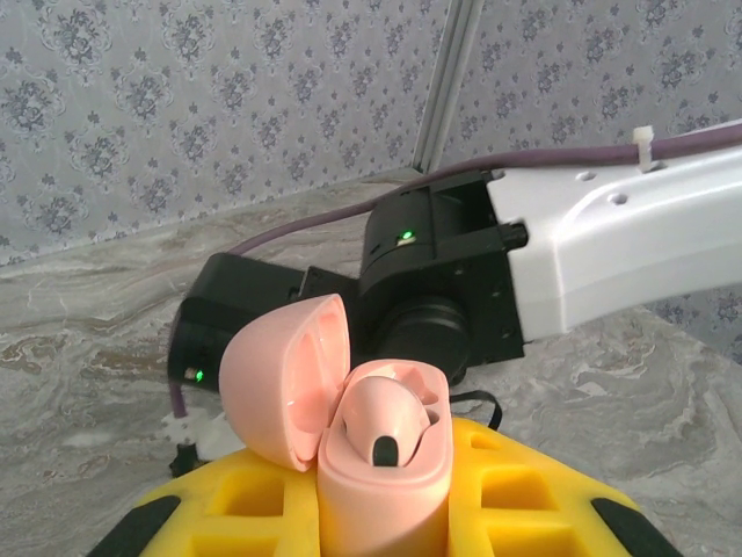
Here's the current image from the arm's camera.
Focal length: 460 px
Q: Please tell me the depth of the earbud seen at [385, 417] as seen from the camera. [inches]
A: roughly 2.6 inches
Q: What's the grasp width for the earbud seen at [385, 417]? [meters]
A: roughly 0.013 meters
